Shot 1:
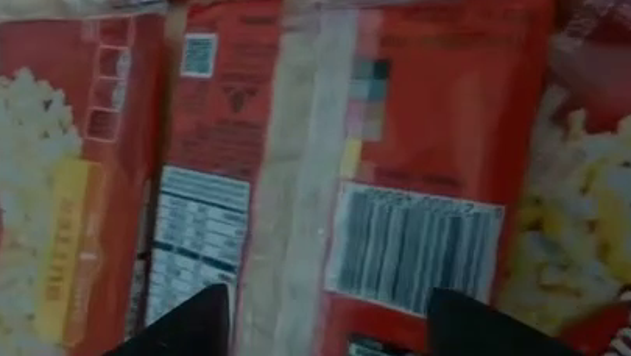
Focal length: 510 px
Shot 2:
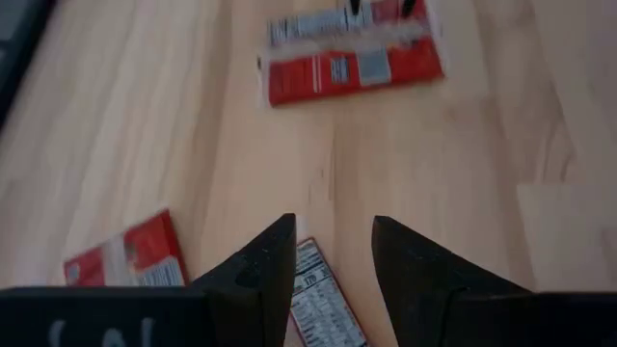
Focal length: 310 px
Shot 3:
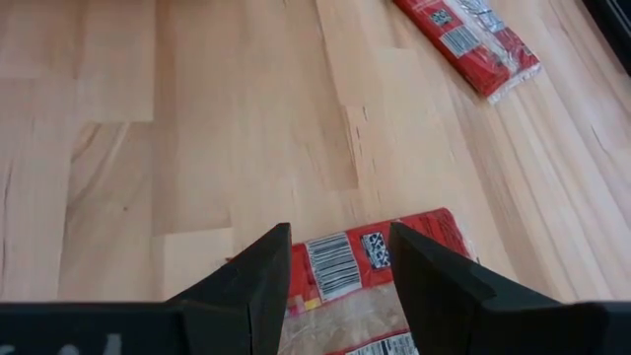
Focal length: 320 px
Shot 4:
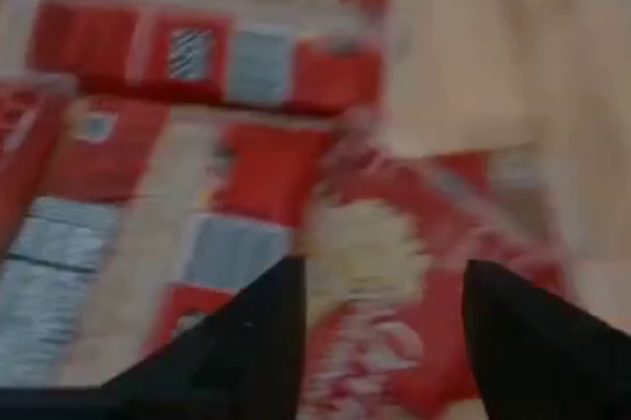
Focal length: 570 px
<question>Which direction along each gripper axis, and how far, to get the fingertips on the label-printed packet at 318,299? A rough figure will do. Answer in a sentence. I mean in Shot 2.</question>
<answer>Go 0 cm left, 10 cm down and 9 cm forward.</answer>
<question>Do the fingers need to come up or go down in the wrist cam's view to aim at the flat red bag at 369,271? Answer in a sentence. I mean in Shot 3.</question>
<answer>Head down to aim at the flat red bag at 369,271.</answer>
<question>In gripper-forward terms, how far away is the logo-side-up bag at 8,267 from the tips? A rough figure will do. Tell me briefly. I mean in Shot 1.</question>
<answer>About 7 cm along the axis.</answer>
